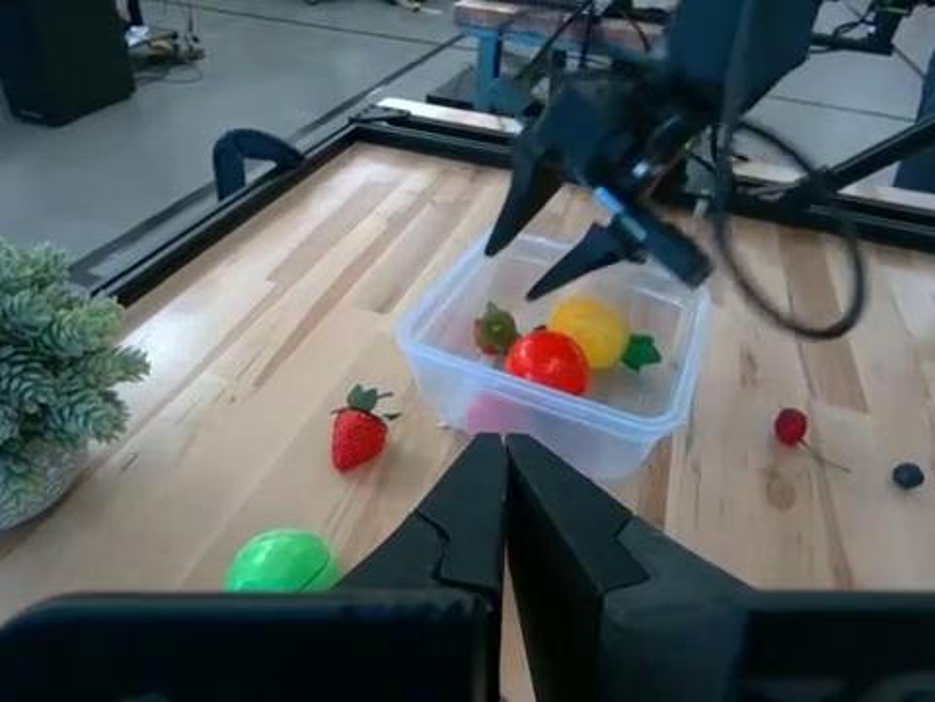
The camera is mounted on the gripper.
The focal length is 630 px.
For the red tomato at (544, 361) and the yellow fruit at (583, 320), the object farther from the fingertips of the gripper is the yellow fruit.
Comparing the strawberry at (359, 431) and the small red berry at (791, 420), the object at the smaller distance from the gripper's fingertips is the strawberry.
